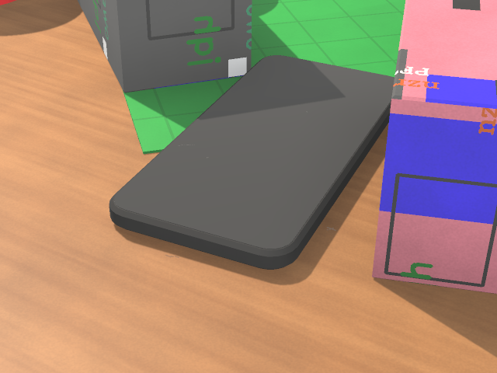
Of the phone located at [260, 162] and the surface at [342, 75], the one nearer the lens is the phone located at [260, 162].
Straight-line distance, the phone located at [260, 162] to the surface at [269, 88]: 6.4 centimetres.
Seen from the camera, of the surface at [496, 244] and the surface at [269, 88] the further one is the surface at [269, 88].
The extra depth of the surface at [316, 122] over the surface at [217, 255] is 6.5 centimetres.
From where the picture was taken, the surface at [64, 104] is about 38.3 centimetres away.
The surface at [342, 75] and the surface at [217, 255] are 13.8 centimetres apart.
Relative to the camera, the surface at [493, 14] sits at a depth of 29.8 centimetres.
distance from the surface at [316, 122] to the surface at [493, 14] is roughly 8.5 centimetres
